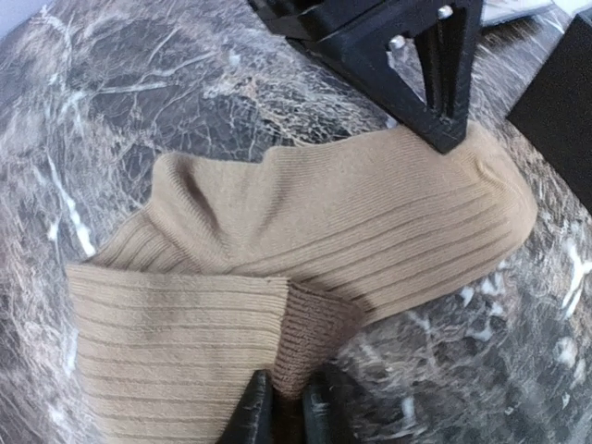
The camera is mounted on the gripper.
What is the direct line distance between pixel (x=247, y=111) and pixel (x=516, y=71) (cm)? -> 18.4 cm
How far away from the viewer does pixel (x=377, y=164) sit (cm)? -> 12.1 cm
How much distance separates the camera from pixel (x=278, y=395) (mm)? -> 85 mm
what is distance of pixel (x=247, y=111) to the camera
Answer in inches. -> 5.6 in
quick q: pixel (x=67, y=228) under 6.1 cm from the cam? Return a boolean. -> false
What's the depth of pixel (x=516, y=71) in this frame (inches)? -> 6.3 in
